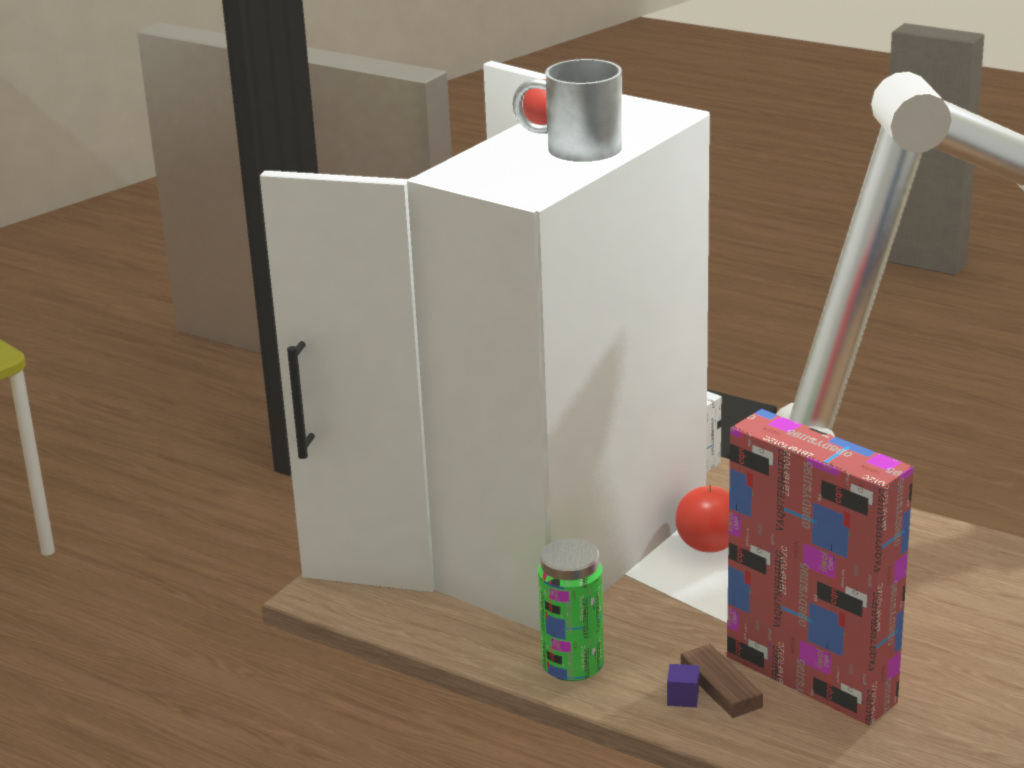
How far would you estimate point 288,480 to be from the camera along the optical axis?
431.7 centimetres

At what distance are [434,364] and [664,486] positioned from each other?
0.354 metres

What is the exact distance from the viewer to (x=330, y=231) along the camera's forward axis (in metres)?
2.042

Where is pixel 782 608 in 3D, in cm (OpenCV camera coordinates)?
(28.1, 23.3, 201.2)

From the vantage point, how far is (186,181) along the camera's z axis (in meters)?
4.762

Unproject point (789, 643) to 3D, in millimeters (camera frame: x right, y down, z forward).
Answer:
(290, 271, 2024)

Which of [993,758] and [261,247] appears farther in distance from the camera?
[261,247]

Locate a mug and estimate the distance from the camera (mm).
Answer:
(578, 109), 2002 mm

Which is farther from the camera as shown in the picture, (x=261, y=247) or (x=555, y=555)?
(x=261, y=247)

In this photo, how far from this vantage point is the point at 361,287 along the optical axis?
6.771 feet

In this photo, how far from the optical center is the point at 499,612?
2.185m

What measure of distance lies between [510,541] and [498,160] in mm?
417

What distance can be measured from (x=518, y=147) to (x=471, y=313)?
194mm

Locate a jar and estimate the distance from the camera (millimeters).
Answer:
(571, 609), 2024 millimeters

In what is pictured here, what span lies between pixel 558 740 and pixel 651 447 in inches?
53.69

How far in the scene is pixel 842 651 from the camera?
1974mm

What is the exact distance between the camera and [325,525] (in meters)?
2.223

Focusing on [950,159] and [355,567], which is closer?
[355,567]

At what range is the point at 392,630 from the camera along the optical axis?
2.171 m
